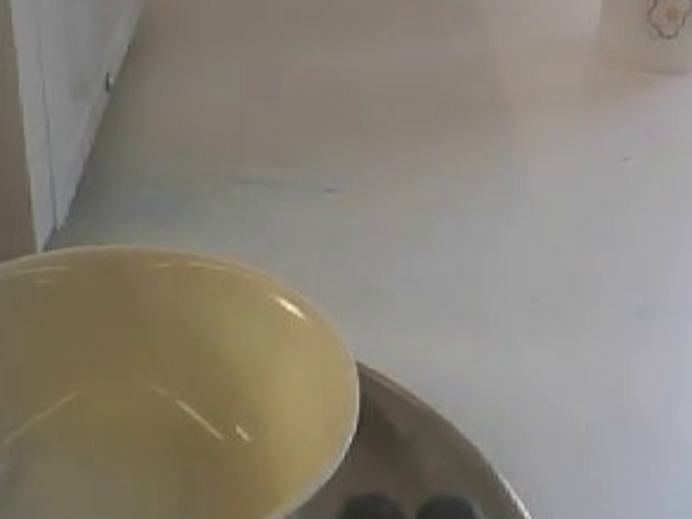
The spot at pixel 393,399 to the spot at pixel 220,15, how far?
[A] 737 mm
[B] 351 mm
[B] 351 mm
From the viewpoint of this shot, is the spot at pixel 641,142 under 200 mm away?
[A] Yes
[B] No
[B] No
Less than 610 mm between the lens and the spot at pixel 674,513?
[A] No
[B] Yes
[B] Yes
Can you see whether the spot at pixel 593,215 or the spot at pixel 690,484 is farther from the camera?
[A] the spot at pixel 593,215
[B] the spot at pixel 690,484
[A] the spot at pixel 593,215
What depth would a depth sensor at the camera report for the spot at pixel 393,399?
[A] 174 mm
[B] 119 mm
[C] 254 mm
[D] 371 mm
[D] 371 mm
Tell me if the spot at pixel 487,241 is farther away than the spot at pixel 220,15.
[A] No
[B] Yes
[A] No
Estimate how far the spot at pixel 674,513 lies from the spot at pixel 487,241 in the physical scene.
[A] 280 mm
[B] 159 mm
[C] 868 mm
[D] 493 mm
[B] 159 mm
